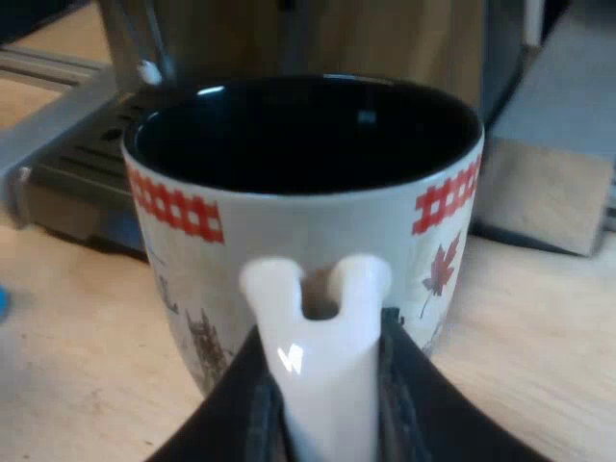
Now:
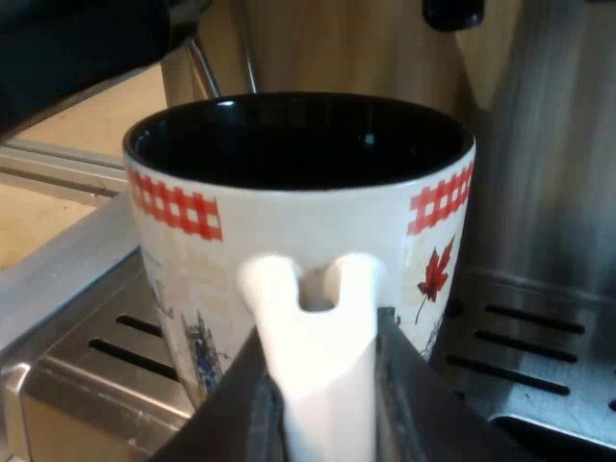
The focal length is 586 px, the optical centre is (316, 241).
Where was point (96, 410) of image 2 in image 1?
[75, 193]
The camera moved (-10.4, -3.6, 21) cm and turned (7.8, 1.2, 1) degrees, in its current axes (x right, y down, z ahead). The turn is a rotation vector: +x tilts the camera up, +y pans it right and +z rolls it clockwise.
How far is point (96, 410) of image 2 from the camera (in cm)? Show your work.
In image 1: (75, 193)
Lens distortion: small
Corrected for the turn = (75, 193) rotated by (-7.8, -1.2, -1) degrees = (61, 277)
Shift in y = 277 - 410 = -133 px
Pixels from centre = 277 - 241 = 36 px
Depth = (focal length * move down - pixels from centre * move ahead) / shift = (586 * (-3.6) - 36 * 21) / (-133) = (-2109.6 - 756) / (-133) = -2865.6 / (-133) = 21.5 cm
